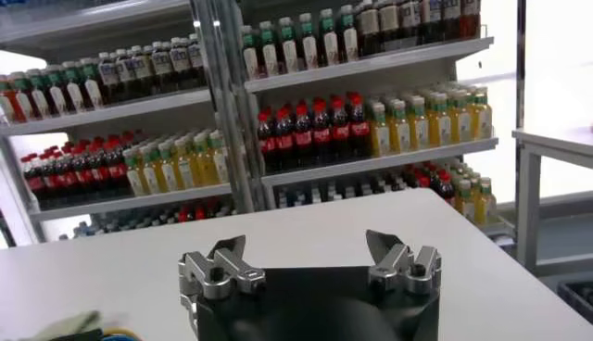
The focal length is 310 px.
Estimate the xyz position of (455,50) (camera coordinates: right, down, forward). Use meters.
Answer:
(0.536, -0.426, 1.052)

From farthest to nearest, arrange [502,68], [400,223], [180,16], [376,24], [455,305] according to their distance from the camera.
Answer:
[502,68] > [180,16] > [376,24] > [400,223] > [455,305]

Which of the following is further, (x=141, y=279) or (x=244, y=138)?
(x=244, y=138)

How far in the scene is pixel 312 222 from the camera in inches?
22.15

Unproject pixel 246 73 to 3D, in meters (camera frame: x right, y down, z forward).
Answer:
(-0.196, -0.371, 1.133)

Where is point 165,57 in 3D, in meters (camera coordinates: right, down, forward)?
(-0.501, -0.433, 1.138)

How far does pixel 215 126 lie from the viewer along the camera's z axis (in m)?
1.462

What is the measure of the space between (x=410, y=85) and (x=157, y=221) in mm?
1285

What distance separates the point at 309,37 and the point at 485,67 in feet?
2.817

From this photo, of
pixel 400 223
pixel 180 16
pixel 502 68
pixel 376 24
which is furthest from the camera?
pixel 502 68

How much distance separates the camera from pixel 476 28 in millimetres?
1058

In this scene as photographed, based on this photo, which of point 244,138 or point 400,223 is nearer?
point 400,223

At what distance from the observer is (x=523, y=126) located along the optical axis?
1000mm

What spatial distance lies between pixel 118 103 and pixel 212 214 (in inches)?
22.43

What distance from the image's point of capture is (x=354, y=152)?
3.834ft

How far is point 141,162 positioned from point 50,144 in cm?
94.7

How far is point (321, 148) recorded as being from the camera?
3.799 feet

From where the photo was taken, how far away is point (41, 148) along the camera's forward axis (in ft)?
5.968

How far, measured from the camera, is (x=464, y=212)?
114.3cm

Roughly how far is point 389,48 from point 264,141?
0.563 meters

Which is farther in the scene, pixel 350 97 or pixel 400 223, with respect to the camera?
pixel 350 97

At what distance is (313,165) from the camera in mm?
1179

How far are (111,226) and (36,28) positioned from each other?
0.816m
